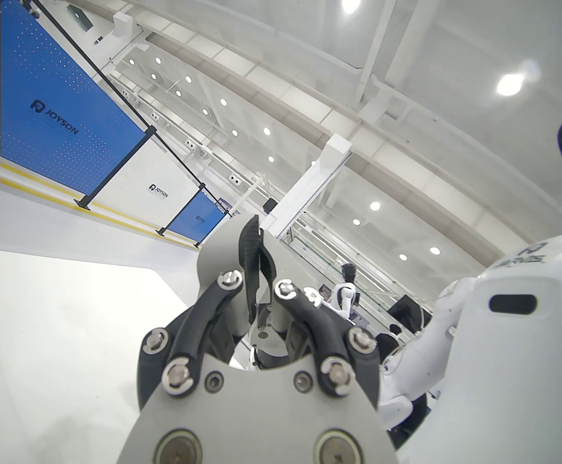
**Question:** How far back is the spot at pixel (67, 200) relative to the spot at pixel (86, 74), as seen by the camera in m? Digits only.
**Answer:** 0.45

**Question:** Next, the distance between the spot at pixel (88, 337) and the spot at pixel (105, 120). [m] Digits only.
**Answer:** 2.20

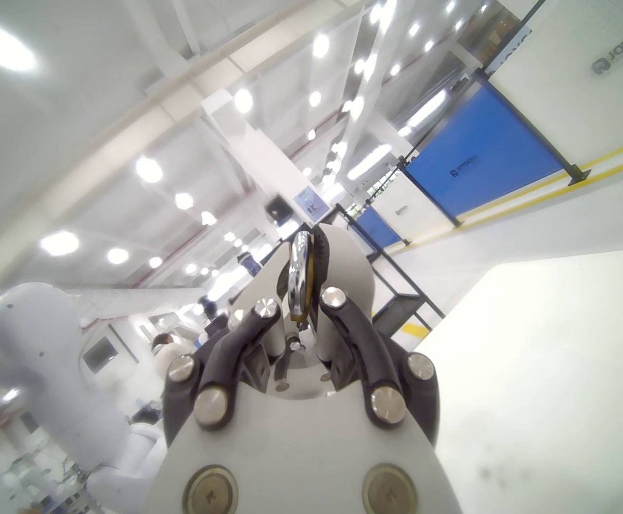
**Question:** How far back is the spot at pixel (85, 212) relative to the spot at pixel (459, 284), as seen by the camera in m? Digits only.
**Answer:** 1.05

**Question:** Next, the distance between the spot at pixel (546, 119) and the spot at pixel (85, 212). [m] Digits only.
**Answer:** 4.97

